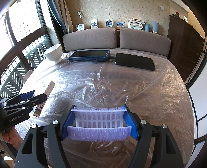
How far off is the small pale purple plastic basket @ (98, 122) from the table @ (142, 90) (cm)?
around 14.7 centimetres
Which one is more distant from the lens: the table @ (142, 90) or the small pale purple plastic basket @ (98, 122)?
the table
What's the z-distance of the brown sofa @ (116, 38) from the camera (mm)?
around 1094 millimetres
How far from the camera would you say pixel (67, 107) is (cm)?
around 17.7 centimetres
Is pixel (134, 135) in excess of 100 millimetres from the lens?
nope
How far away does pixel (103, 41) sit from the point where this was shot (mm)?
around 1144 millimetres
